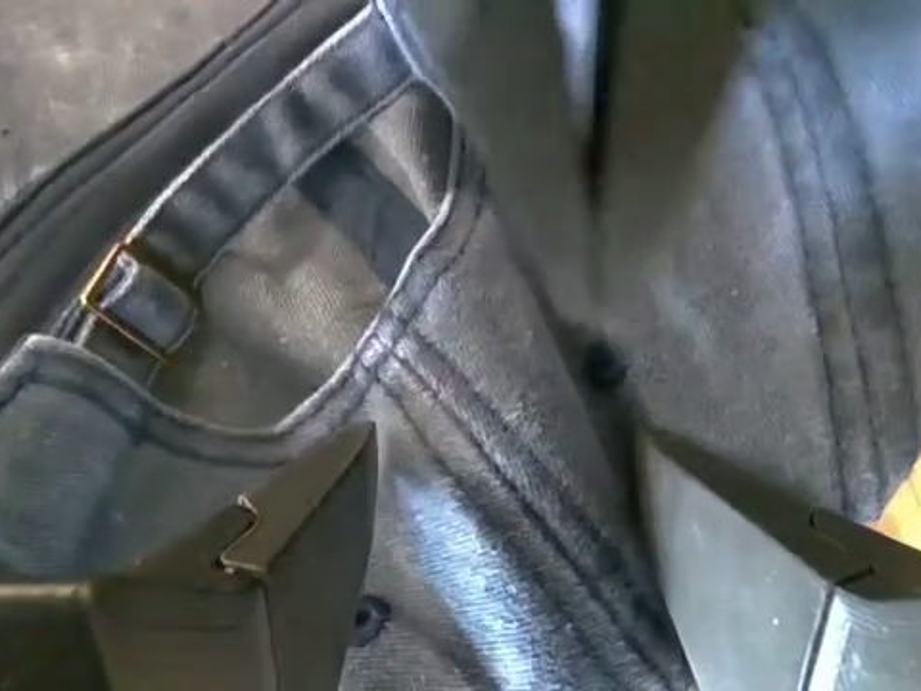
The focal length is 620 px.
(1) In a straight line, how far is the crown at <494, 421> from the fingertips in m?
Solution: 0.010 metres
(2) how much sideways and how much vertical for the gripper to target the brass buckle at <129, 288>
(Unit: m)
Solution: left: 0.081 metres; up: 0.023 metres
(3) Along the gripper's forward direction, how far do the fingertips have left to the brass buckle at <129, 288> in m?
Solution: 0.032 metres
